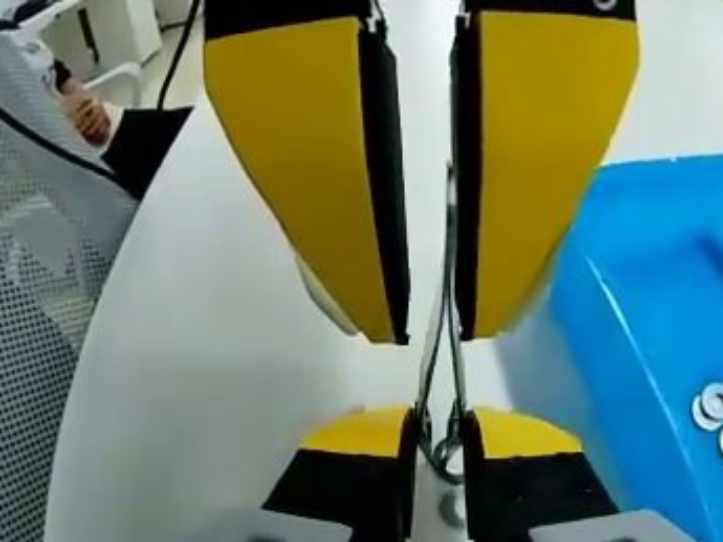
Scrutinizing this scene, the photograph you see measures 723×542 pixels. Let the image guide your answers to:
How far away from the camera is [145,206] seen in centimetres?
26.8

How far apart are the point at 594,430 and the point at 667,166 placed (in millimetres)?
114

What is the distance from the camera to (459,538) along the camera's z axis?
12.3 centimetres

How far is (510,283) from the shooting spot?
0.060m

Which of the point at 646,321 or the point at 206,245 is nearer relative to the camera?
the point at 646,321

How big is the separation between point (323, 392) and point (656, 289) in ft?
0.500

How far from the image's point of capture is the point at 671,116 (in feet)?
0.881

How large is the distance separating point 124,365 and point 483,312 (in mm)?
184

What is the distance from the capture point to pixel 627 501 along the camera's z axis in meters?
0.115

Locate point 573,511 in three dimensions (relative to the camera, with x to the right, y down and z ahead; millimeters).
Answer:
(34, 43, 62)

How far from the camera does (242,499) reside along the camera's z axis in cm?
14.2

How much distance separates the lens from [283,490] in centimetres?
7.5

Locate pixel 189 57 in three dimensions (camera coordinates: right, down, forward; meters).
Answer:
(-1.293, -1.444, 2.733)

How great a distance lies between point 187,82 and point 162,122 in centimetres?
192.3

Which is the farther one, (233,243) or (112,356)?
(233,243)

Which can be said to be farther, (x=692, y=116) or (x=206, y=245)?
(x=692, y=116)

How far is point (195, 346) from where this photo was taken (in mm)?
190

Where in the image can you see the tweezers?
(436, 379)
